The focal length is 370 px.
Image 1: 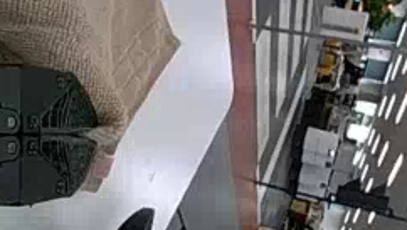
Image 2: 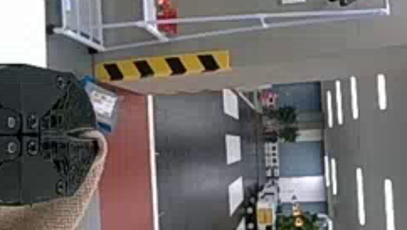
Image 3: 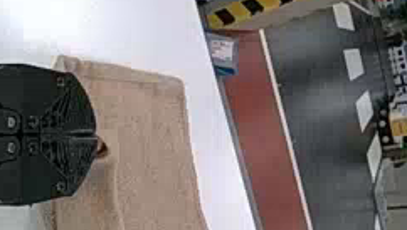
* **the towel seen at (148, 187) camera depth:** 0.38 m
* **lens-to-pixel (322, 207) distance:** 3.57 m
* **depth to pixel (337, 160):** 4.45 m
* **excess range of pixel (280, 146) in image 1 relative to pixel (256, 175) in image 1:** 1.27 m
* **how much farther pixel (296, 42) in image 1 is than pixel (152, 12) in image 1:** 5.63 m
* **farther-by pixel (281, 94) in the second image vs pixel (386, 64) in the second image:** 9.24 m
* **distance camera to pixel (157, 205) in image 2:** 3.07 m
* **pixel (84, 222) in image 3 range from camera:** 0.30 m
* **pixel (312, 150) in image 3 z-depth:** 3.65 m
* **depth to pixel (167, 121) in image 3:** 0.43 m
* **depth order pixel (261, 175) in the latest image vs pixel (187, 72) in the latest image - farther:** pixel (261, 175) in the latest image
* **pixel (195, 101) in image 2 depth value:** 4.66 m
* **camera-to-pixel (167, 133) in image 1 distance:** 0.57 m
